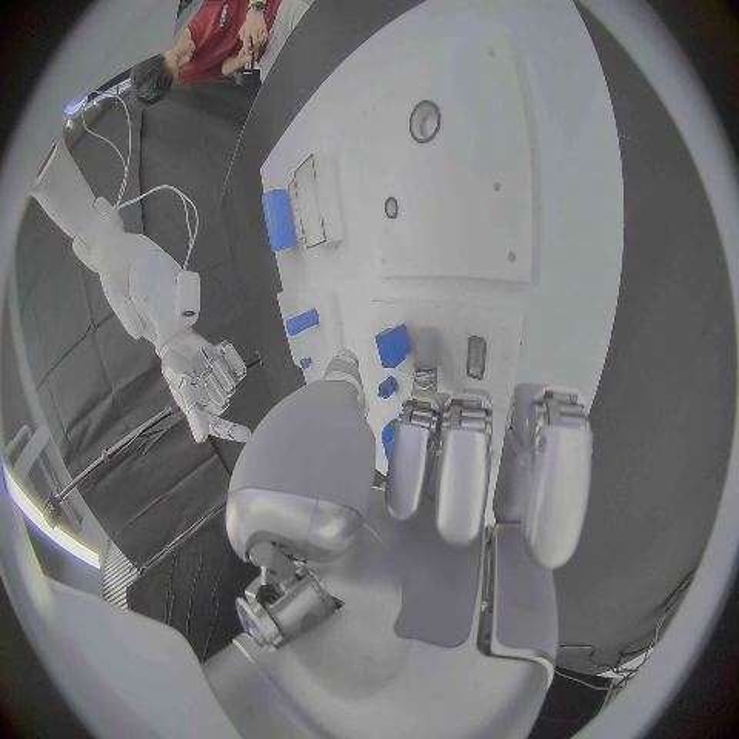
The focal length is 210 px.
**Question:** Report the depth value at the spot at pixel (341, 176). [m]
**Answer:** approximately 0.150 meters

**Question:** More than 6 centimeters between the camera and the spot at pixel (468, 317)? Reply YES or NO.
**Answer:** YES

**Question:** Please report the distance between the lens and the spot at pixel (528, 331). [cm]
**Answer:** approximately 9.7 centimeters

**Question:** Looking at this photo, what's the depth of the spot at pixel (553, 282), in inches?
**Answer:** approximately 3.1 inches

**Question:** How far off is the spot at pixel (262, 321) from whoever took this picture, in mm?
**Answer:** approximately 489 millimeters

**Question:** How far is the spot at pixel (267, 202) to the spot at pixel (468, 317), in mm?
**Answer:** approximately 231 millimeters

